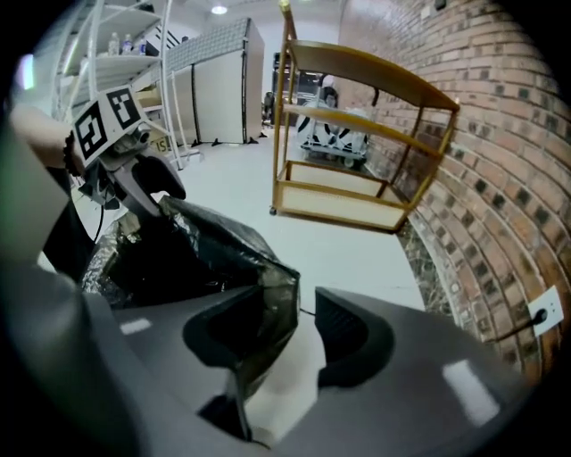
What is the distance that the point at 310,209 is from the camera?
59.0 cm

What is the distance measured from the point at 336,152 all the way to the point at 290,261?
1.152 metres

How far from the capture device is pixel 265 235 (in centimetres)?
55.8

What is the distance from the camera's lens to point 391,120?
2.287 ft

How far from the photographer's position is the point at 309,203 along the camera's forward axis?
0.570 meters

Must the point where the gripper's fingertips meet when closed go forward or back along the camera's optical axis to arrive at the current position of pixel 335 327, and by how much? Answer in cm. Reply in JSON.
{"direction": "back", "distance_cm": 3.4}

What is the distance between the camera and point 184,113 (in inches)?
57.62

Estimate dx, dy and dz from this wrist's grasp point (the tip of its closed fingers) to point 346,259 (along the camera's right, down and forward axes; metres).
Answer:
(0.240, 0.091, 0.393)

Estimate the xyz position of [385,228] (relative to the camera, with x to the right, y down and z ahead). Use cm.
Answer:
(49.3, 2.5, 59.1)

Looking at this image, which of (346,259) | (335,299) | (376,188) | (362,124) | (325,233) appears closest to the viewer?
(335,299)

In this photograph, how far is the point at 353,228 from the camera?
0.635 meters

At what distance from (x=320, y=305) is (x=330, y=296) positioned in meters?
0.018

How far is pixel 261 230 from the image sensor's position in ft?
1.887

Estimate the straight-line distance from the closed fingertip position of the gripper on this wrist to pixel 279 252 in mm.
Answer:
401

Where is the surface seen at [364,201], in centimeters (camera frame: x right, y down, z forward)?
(32.2, -9.2, 51.8)

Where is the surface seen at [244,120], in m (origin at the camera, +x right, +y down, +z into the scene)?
(-0.587, -1.371, 1.509)

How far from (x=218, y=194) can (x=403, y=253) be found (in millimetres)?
1073

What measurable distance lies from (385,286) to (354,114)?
129.9 centimetres

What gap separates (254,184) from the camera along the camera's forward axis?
2.870 feet

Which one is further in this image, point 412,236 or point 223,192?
point 223,192

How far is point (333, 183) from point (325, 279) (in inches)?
22.63

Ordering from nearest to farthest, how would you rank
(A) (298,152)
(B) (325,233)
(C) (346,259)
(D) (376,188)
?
(C) (346,259) < (B) (325,233) < (D) (376,188) < (A) (298,152)

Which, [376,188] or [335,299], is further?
[376,188]

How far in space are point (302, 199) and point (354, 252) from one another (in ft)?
1.028

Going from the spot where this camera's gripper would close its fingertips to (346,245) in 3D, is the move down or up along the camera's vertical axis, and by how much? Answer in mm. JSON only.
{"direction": "down", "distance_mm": 45}

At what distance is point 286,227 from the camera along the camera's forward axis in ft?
1.976

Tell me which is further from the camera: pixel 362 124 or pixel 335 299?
pixel 362 124
